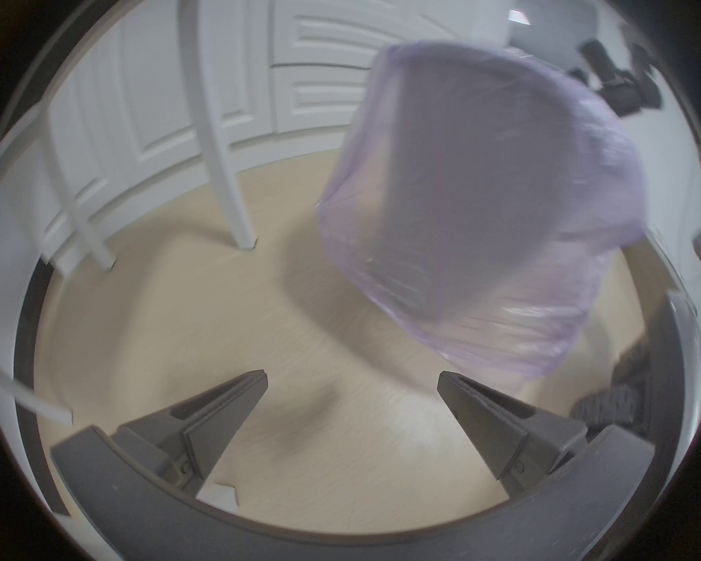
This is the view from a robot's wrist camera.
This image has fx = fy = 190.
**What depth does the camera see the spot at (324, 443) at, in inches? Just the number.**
5.8

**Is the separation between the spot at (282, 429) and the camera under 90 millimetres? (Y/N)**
N

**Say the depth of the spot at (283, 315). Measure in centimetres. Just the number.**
22.2

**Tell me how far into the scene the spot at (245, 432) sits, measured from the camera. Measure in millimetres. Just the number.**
143

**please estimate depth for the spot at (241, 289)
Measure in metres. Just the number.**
0.237

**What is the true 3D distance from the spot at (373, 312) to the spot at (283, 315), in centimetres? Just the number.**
11.1

